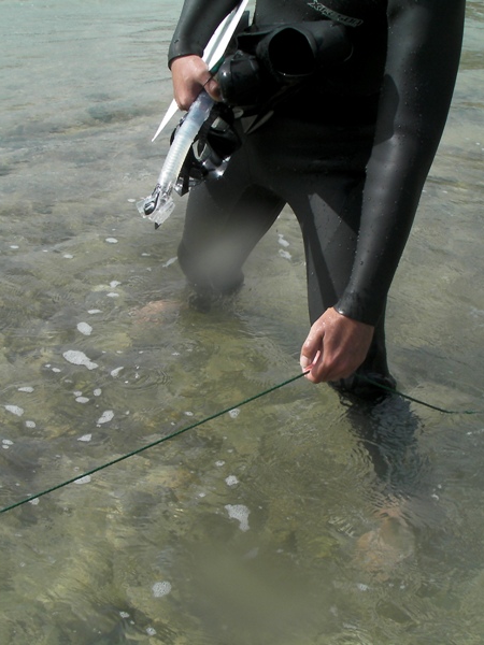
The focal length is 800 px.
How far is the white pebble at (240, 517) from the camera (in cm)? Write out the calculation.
Edge pixels: (225, 505), (248, 529)
Actual size ≈ 10.6 cm
Size in the image = √((248 - 225)² + (529 - 505)²) = 33 px
Depth = focal length · actual size / size in the image = 800 · 10.6 / 33 = 257.0 cm
